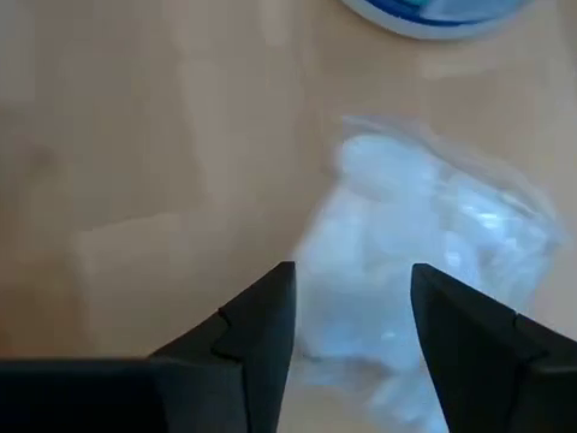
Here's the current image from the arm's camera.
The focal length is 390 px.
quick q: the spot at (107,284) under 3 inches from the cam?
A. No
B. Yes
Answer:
A. No
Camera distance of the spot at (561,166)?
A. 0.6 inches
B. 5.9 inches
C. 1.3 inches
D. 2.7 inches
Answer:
B. 5.9 inches
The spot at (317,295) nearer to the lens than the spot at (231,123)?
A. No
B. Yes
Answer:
B. Yes
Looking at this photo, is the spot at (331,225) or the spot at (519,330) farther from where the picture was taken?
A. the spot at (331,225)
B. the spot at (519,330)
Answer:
A. the spot at (331,225)
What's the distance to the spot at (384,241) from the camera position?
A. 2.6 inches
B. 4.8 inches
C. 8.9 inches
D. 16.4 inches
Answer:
B. 4.8 inches
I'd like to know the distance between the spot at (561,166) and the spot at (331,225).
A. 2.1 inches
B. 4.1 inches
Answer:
B. 4.1 inches
